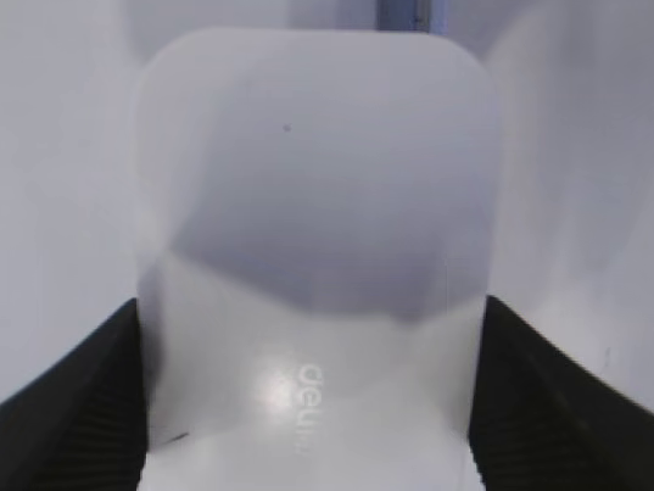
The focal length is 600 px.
Let me check the distance from the surface at (471, 445) to the surface at (184, 247).
(A) 4.3 centimeters
(B) 6.4 centimeters
(C) 2.9 centimeters
(B) 6.4 centimeters
Does the gap between the lens and the eraser located at (312, 180) exceed 6 centimeters?
(A) No
(B) Yes
(B) Yes
In this picture, how far from the camera is the surface at (471, 445)?
(A) 11.5 centimeters
(B) 104.4 centimeters
(C) 50.1 centimeters
(D) 24.0 centimeters
(A) 11.5 centimeters
How much distance separates the camera from the surface at (412, 440)?
(A) 11.7 centimeters
(B) 2.9 centimeters
(C) 5.9 centimeters
(A) 11.7 centimeters
Determine whether the surface at (391, 158) is positioned at a distance of less than 20 centimeters from the camera.
(A) No
(B) Yes
(B) Yes
Camera-to-surface at (208, 169) range?
(A) 17.1 centimeters
(B) 29.3 centimeters
(C) 9.9 centimeters
(D) 50.3 centimeters
(C) 9.9 centimeters
Estimate how far from the lens the surface at (510, 370) is.
(A) 9.5 centimeters
(B) 20.5 centimeters
(A) 9.5 centimeters
what depth is the surface at (184, 247) at
(A) 2.2 centimeters
(B) 10.3 centimeters
(C) 4.7 centimeters
(D) 1.0 centimeters
(B) 10.3 centimeters
